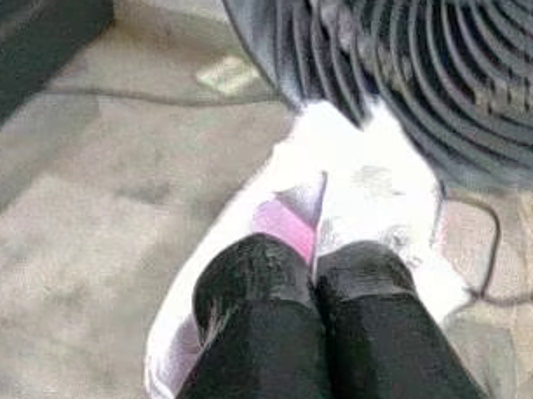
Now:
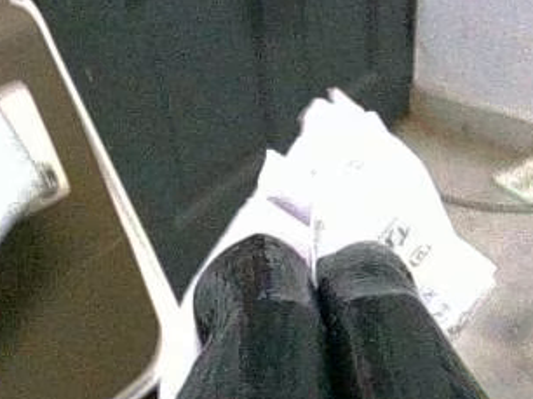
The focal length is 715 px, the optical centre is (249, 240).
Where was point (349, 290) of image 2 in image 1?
on the gripper
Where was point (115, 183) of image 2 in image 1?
out of view
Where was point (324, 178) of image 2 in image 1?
moved
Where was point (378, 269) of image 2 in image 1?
on the gripper
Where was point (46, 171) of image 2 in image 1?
out of view
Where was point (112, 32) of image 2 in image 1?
out of view
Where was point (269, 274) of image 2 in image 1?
on the gripper
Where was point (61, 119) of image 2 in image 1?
out of view
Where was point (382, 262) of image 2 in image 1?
on the gripper
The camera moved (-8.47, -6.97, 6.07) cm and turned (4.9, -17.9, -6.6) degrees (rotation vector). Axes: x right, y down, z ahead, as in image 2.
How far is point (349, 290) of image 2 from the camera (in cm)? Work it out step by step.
In image 1: it moves with the camera, so can't triangulate
Depth by eye ~ 8.2 cm
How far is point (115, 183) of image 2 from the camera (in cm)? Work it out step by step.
In image 1: out of view, so can't triangulate
Depth by eye ~ 33.6 cm
